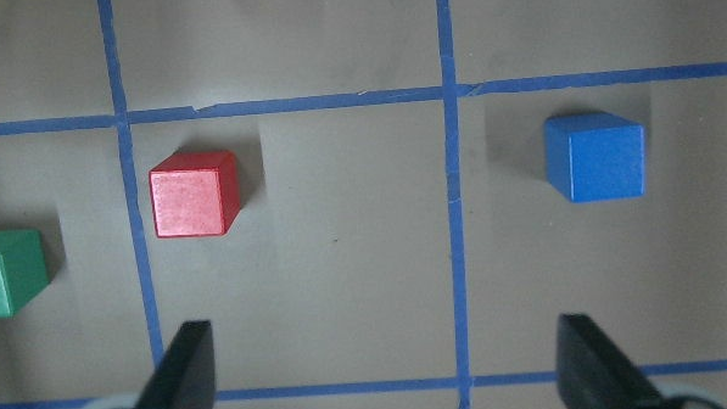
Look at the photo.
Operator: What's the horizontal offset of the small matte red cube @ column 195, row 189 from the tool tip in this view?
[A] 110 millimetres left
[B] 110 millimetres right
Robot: A
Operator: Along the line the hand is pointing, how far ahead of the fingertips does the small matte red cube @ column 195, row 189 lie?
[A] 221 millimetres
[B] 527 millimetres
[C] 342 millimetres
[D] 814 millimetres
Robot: A
